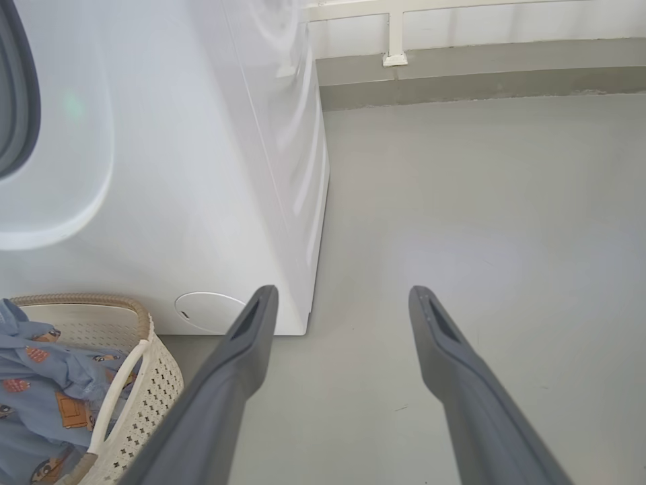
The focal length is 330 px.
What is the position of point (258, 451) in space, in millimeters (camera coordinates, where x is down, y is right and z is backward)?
(238, -74, -377)

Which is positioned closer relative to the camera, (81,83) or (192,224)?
(81,83)

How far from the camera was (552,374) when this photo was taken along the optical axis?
1.265ft

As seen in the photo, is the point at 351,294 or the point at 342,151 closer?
the point at 351,294

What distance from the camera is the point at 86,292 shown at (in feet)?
1.349

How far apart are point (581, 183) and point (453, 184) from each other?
23.0 cm

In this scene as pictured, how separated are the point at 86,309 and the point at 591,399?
60.5cm

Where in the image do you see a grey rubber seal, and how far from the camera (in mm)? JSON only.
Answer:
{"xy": [17, 101], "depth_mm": 242}

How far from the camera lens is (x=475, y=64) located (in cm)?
89.4

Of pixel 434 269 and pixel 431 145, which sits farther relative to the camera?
pixel 431 145

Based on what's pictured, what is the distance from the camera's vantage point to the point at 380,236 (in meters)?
0.583

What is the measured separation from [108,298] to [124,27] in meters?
0.314

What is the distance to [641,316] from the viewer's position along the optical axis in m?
0.414

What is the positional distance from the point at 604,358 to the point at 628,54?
909 mm

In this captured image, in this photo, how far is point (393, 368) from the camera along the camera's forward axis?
0.420 metres

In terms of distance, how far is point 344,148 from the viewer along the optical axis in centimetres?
80.4

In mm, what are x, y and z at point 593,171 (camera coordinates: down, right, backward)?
(-138, 523, -622)

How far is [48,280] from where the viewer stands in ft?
1.307

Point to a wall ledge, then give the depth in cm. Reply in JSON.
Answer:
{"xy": [507, 75], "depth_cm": 84.0}
